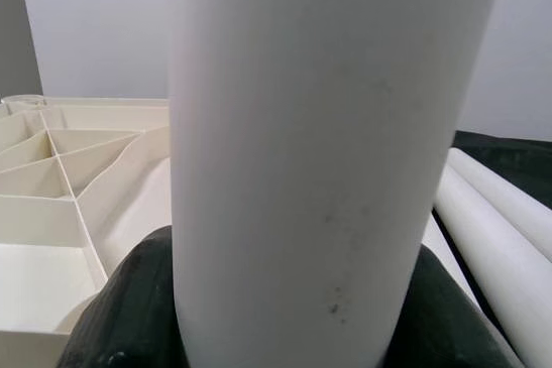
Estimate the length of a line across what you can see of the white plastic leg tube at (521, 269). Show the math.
Real size ≈ 3.1 cm
Endpoints: (482, 292), (544, 257)
Size in pixels = √((544 - 482)² + (292 - 257)²) = 71 px
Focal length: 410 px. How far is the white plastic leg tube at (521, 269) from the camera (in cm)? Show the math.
Distance from the camera = focal length × real size / size in pixels = 410 × 3.1 / 71 = 17.9 cm
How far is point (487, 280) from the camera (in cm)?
17.8
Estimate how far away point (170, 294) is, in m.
0.063
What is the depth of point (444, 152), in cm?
5.7
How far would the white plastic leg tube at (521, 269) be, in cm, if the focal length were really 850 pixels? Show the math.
Distance from the camera = focal length × real size / size in pixels = 850 × 3.1 / 71 = 37.1 cm
